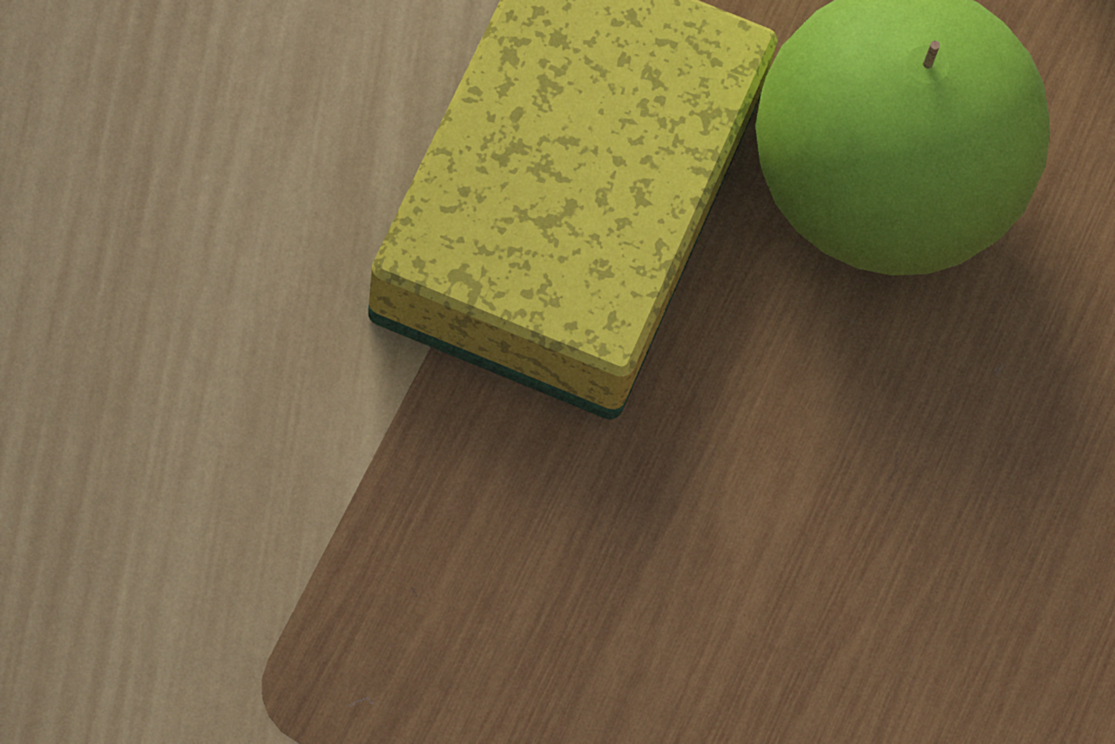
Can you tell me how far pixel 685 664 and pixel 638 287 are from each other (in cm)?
9.9

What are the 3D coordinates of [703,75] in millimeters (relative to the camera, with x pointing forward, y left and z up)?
(914, -39, 80)

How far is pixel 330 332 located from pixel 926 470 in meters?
0.163

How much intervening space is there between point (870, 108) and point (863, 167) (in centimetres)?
1.5

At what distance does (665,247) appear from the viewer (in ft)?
2.926

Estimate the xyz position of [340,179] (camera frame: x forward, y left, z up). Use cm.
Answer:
(92.7, 5.9, 5.3)

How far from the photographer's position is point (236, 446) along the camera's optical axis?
2.929 feet

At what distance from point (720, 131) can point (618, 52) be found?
0.035m

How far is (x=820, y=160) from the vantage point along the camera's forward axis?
879 mm

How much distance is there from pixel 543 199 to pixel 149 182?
4.34 inches

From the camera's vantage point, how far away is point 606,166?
90.0 cm

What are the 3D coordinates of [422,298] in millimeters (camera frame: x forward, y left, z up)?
(883, 35, 19)

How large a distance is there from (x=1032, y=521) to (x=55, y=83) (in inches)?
11.42

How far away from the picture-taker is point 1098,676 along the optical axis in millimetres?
888

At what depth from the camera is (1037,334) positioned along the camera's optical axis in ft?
3.039

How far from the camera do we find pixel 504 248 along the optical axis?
0.888 metres

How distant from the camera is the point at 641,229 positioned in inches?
35.17

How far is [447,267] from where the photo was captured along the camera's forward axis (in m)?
0.884
